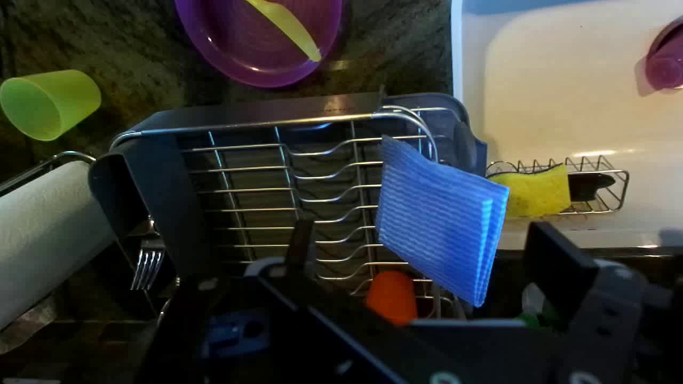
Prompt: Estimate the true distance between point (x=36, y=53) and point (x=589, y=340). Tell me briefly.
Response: About 0.675 m, straight-line.

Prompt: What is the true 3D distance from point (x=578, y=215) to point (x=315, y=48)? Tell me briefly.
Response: Roughly 0.455 m.

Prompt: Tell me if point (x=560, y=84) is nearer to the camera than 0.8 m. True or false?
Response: True.

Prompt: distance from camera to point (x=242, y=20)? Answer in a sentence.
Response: I'd estimate 0.448 m.

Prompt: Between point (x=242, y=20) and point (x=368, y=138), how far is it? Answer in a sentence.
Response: The distance is about 0.197 m.

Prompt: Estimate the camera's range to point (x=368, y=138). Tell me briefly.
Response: Roughly 0.452 m.

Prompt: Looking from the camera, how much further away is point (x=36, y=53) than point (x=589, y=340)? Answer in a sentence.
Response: Point (x=36, y=53) sits 0.442 m further back.

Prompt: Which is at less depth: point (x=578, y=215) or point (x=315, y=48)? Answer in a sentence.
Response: Pretty sure it's point (x=315, y=48).

